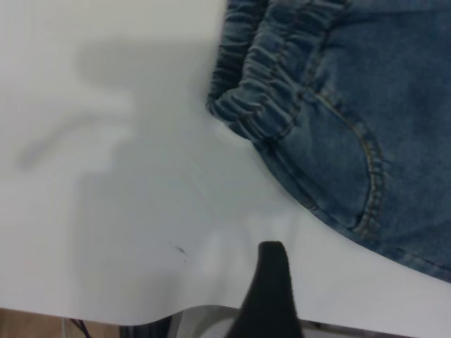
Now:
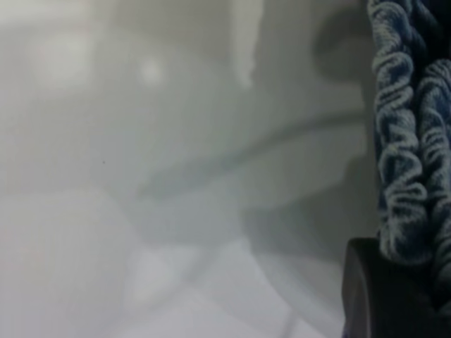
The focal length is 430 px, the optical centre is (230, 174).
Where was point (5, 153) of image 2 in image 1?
[74, 105]
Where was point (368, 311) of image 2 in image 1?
on the gripper
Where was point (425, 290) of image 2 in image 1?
on the gripper
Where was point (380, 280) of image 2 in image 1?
on the gripper
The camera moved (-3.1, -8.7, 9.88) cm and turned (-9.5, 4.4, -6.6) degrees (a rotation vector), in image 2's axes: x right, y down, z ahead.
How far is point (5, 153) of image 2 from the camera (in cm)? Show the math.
Match in image 1: (74, 105)
Lens distortion: small
Corrected for the turn = (74, 105) rotated by (9.5, -4.4, 6.6) degrees = (41, 4)
Parallax in y = 4 - 153 = -149 px
Pixels from centre = 4 - 174 = -170 px
Depth = (focal length * move down - pixels from centre * move ahead) / parallax = (430 * (-8.7) - (-170) * 9.88) / (-149) = (-3741 - (-1679.6)) / (-149) = -2061.4 / (-149) = 13.8 cm
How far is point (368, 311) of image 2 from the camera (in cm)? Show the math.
Match in image 1: it moves with the camera, so can't triangulate
Depth ~ 9.1 cm
